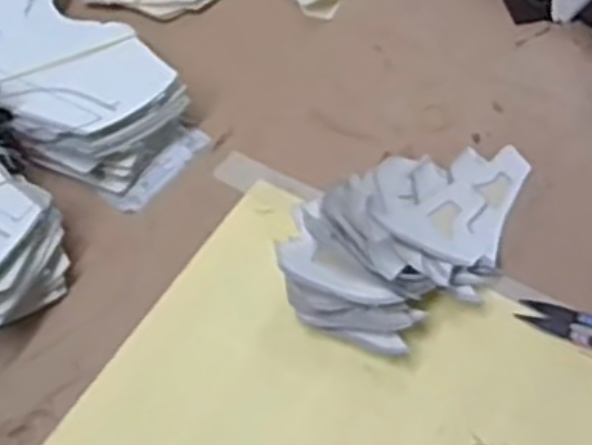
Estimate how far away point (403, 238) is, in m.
0.519
